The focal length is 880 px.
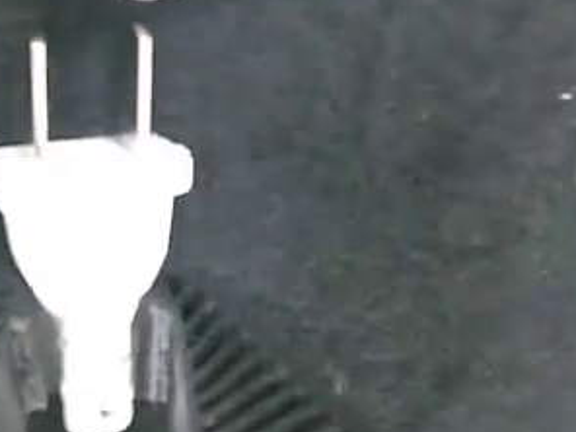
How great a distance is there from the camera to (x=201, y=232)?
0.396 feet

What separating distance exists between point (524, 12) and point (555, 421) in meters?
0.07

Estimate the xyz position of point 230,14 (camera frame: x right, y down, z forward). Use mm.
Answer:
(-7, -25, 109)

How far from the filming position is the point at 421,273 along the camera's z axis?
5.20 inches

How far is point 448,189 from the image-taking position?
0.417ft

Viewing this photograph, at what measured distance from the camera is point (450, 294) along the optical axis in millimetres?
135

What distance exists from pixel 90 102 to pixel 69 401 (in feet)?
0.13

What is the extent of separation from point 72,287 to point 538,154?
0.07m

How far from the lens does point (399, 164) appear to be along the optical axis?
12.4 cm

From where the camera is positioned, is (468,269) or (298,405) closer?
(298,405)

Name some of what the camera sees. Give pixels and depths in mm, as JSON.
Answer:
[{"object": "white two-prong plug", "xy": [84, 203], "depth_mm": 105}]

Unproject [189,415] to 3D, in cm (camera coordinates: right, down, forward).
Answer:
(-1.1, 2.2, 9.9)

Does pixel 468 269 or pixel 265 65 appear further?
pixel 468 269

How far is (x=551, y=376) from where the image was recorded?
146 mm

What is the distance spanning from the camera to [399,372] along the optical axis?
0.14 m

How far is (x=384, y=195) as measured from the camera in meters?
0.12

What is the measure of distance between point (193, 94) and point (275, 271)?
0.03m
